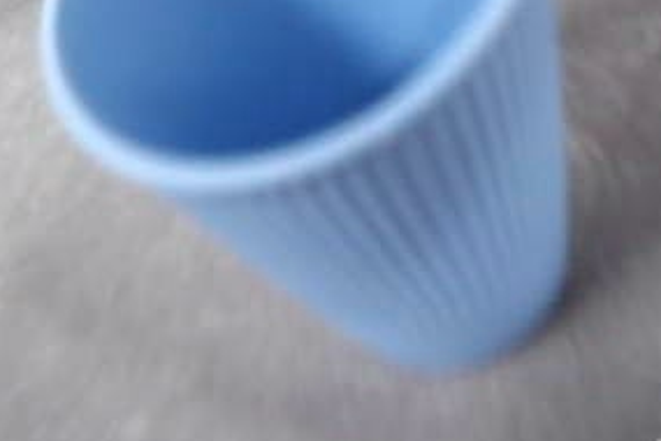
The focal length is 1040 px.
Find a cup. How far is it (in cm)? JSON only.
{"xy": [300, 17], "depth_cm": 21.7}
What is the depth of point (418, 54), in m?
0.229
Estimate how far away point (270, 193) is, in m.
0.142
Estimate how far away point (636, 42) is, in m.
0.253
